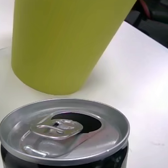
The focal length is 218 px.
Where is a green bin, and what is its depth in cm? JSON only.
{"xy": [70, 14], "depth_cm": 28.3}
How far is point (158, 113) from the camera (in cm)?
46.7
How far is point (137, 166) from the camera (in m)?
0.349
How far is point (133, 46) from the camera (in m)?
0.675
